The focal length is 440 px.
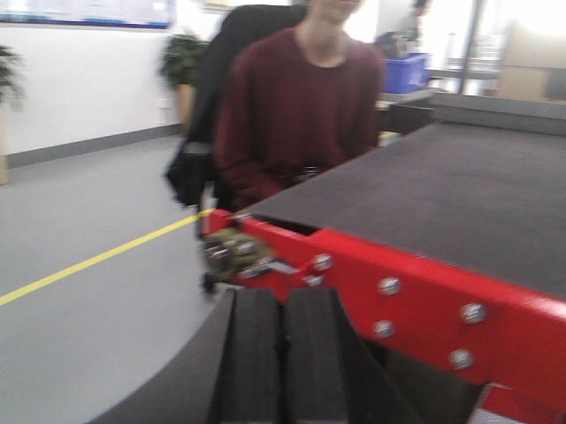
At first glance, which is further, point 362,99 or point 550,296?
point 362,99

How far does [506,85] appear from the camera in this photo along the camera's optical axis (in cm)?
148.3

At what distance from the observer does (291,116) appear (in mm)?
1048

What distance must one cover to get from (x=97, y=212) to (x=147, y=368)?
1647mm

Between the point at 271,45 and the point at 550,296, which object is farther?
the point at 271,45

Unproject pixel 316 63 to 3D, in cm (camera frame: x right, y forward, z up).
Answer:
(10.2, 100.8, 30.2)

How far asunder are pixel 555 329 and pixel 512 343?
0.038m

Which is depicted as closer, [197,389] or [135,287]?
[197,389]

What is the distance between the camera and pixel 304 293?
4.34 inches

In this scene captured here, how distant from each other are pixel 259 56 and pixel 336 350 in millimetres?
1000

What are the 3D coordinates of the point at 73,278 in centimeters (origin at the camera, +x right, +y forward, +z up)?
(-100.0, 223.7, -42.8)

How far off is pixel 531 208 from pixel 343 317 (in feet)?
2.195

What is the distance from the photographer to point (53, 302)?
6.705 feet

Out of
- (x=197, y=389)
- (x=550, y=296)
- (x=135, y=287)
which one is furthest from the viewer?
(x=135, y=287)

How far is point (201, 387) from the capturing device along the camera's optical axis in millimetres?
80

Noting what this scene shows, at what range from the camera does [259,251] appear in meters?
0.563

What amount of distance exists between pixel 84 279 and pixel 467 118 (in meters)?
1.904

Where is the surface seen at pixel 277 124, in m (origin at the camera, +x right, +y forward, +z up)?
(0.014, 1.054, 0.169)

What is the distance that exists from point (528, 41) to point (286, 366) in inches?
64.93

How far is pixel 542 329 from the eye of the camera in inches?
15.36

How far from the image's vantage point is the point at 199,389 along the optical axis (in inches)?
3.16

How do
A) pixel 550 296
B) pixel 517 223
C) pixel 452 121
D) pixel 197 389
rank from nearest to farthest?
1. pixel 197 389
2. pixel 550 296
3. pixel 517 223
4. pixel 452 121

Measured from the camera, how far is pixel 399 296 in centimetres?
47.7
